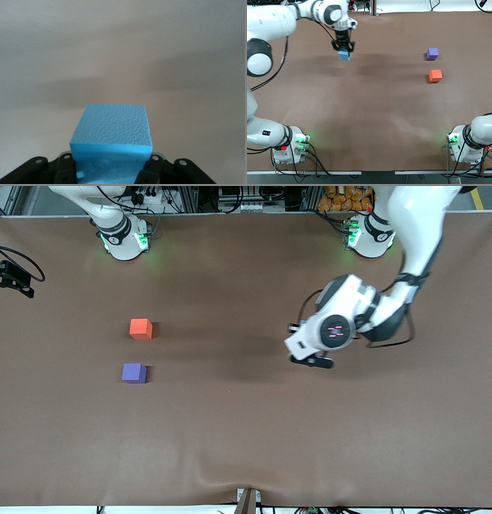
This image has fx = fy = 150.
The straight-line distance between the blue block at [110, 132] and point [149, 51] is 18.7 centimetres.
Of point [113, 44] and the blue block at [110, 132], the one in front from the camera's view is the blue block at [110, 132].
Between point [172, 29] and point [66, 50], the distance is 17.9 centimetres.
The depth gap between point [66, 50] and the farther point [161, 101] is 6.3 centimetres.
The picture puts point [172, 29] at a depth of 24.0 centimetres.
